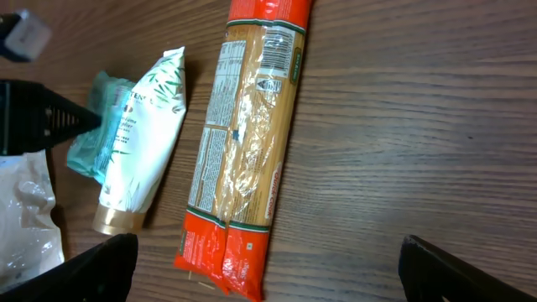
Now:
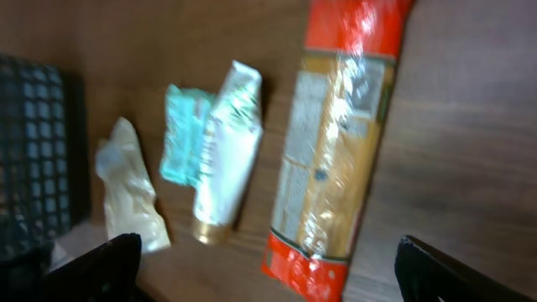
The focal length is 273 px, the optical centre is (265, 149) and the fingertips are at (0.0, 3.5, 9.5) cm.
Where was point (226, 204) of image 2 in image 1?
[139, 186]
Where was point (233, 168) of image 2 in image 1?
[151, 147]
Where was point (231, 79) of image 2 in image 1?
[158, 61]
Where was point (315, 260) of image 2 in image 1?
[232, 229]
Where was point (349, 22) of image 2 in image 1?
out of view
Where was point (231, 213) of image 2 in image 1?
[144, 199]
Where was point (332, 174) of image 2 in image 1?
[249, 130]
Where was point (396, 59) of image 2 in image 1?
[305, 32]
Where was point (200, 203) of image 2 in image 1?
[107, 185]
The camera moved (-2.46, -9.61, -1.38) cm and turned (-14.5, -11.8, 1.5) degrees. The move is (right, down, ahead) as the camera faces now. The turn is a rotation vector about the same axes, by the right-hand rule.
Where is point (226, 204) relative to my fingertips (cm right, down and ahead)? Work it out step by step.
Same point in image 1: (139, 186)
Lens distortion: small
Corrected for the turn = (139, 186) rotated by (14.5, 11.8, -1.5) degrees = (203, 119)
Parallax in y = 119 - 204 = -85 px
Pixels from centre = 119 - 149 = -30 px
Depth = (focal length × move down - pixels from centre × move ahead) / parallax = (273 × (-9.61) - (-30) × (-1.38)) / (-85) = (-2623.53 - 41.4) / (-85) = -2664.93 / (-85) = 31.4 cm
Right of the camera = (x - centre x) × depth / focal length = (226 - 265) × 31.4 / 273 = -4.5 cm
Down from the camera = (y - centre y) × depth / focal length = (204 - 149) × 31.4 / 273 = 6.3 cm
From the fingertips = (right, down, depth) - fingertips = (-4.5, 6.3, 31.4) - (0.0, 3.5, 9.5) = (-4.5, 2.8, 21.9) cm
Between the fingers? no
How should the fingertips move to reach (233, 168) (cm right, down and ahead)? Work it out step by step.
Same point in image 1: (151, 147)
Lens distortion: small
Corrected for the turn = (151, 147) rotated by (14.5, 11.8, -1.5) degrees = (209, 81)
Parallax in y = 81 - 168 = -87 px
Pixels from centre = 81 - 149 = -68 px
Depth = (focal length × move down - pixels from centre × move ahead) / parallax = (273 × (-9.61) - (-68) × (-1.38)) / (-87) = (-2623.53 - 93.84) / (-87) = -2717.37 / (-87) = 31.2 cm
Right of the camera = (x - centre x) × depth / focal length = (233 - 265) × 31.2 / 273 = -3.7 cm
Down from the camera = (y - centre y) × depth / focal length = (168 - 149) × 31.2 / 273 = 2.2 cm
From the fingertips = (right, down, depth) - fingertips = (-3.7, 2.2, 31.2) - (0.0, 3.5, 9.5) = (-3.7, -1.3, 21.7) cm
Between the fingers? no
